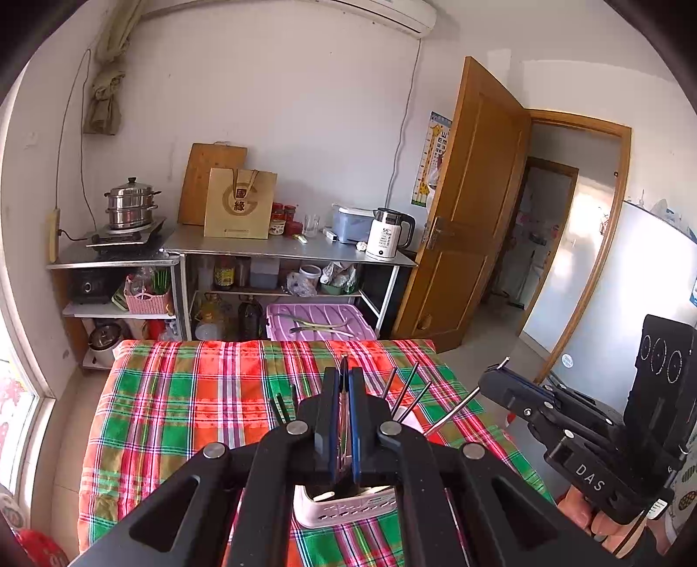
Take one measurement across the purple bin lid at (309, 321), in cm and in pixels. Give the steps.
Real size ≈ 54.1 cm
Edges: (267, 321), (366, 322)
Apparent size = √((366 - 267)² + (322 - 321)²) = 99 px
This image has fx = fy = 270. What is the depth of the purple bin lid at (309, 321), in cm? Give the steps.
Distance from the camera = focal length × real size / apparent size = 270 × 54.1 / 99 = 147.5 cm
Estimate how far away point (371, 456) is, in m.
0.070
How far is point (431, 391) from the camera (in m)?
0.556
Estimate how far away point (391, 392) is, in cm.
53.4
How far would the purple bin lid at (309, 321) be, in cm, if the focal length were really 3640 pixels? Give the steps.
Distance from the camera = focal length × real size / apparent size = 3640 × 54.1 / 99 = 1989.1 cm
